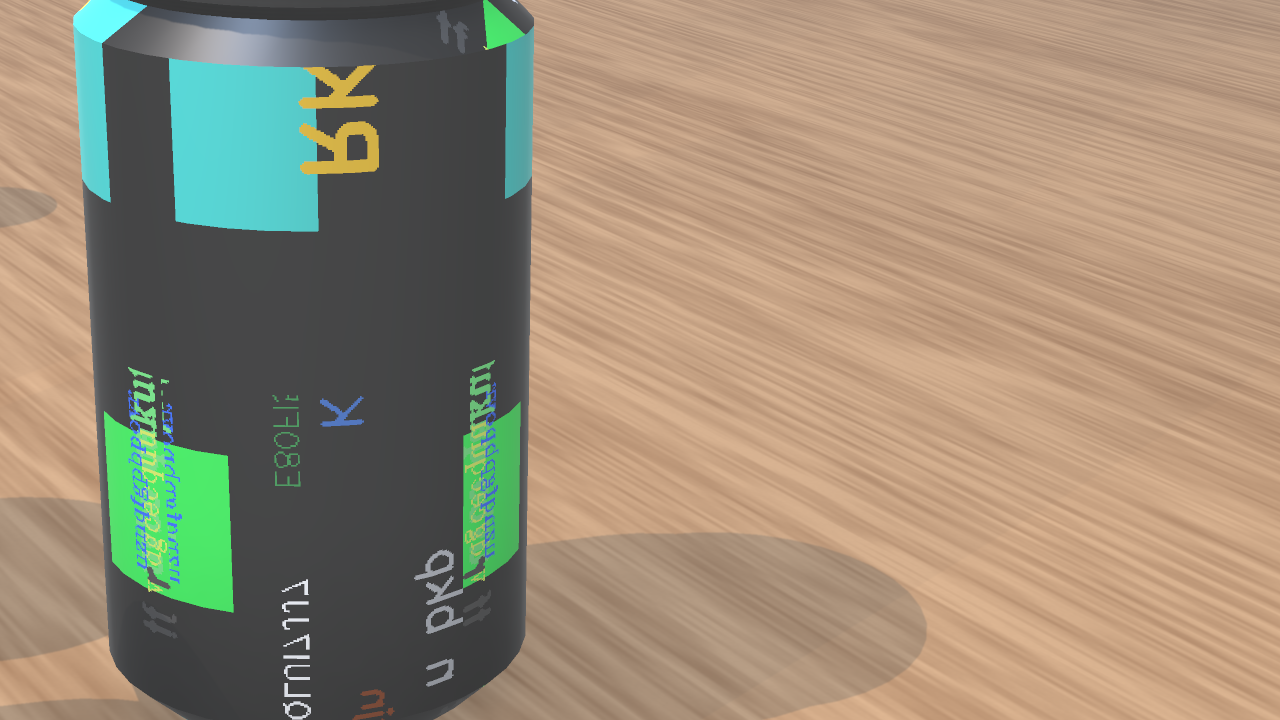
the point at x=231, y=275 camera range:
11 inches
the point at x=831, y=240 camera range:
22 inches
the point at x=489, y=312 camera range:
12 inches
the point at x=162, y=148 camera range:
11 inches
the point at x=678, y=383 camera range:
18 inches
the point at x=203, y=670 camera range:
12 inches
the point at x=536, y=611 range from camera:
14 inches
